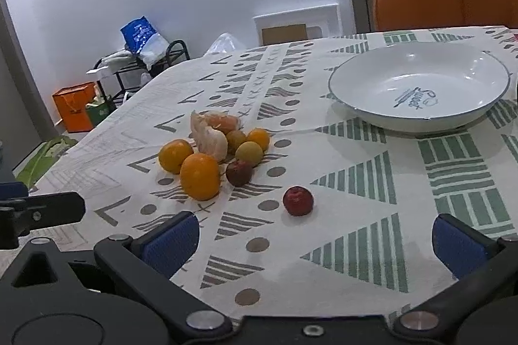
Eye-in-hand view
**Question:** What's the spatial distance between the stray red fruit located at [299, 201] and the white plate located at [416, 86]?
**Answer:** approx. 23.6 cm

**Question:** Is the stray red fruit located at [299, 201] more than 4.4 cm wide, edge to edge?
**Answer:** no

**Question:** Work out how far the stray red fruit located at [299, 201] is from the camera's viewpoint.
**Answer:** approx. 29.1 cm

